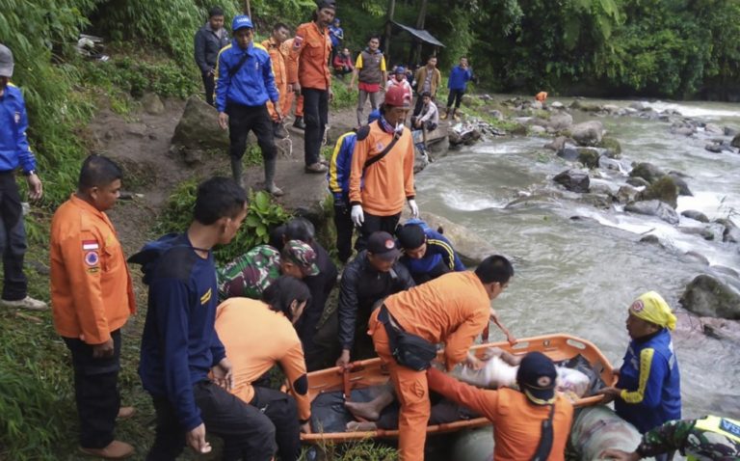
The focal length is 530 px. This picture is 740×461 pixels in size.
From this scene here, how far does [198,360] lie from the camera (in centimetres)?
268

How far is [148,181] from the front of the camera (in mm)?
7137

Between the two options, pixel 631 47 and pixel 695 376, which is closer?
pixel 695 376

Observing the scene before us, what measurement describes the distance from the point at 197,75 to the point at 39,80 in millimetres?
5244

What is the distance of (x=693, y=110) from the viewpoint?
92.3 feet

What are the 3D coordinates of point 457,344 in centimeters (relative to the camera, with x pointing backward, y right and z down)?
(-378, 62, 81)

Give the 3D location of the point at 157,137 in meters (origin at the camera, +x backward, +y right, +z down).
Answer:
(-8.16, -3.25, -1.42)

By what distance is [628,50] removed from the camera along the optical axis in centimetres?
3145

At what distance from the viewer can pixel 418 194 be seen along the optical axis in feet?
37.9

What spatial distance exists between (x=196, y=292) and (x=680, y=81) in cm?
3605

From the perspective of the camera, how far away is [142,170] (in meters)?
7.19

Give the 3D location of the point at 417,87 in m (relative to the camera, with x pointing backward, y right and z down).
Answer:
(-15.53, 1.39, -4.17)

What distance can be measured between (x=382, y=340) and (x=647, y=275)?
630 cm

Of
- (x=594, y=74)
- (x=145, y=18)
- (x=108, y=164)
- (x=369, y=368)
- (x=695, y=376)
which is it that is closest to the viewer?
(x=108, y=164)

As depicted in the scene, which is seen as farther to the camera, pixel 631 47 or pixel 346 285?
pixel 631 47

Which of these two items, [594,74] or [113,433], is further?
[594,74]

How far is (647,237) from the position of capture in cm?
966

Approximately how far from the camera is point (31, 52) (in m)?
5.71

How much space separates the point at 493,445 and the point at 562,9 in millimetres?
28024

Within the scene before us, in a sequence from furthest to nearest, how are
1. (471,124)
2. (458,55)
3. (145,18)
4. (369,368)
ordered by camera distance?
(458,55), (471,124), (145,18), (369,368)

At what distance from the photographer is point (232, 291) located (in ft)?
13.6

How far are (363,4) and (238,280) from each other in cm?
2083

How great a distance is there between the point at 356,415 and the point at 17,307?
2.76m
